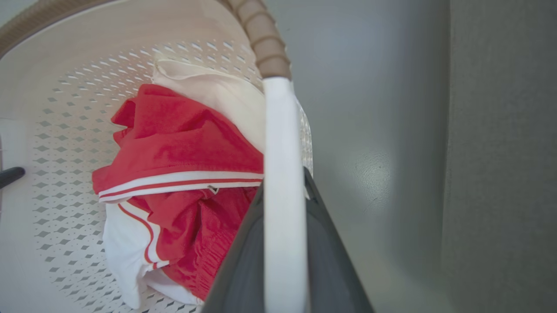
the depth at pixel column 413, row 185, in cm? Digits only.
30

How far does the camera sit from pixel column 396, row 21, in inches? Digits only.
13

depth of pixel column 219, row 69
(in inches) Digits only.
7

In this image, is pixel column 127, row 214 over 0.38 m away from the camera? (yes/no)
No.

